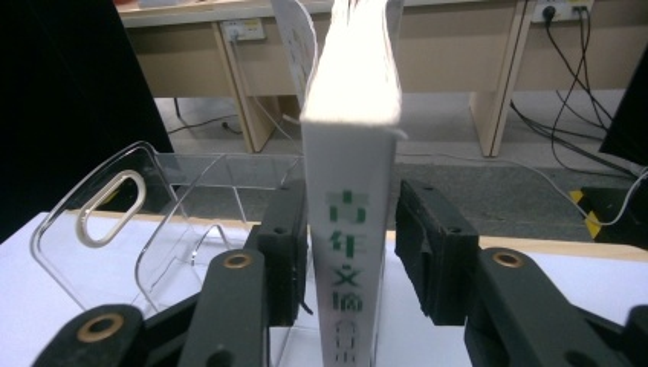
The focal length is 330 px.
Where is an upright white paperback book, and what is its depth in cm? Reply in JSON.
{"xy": [350, 228], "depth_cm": 6.3}
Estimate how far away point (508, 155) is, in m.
1.570
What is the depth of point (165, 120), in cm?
227.1
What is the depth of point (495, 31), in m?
1.222
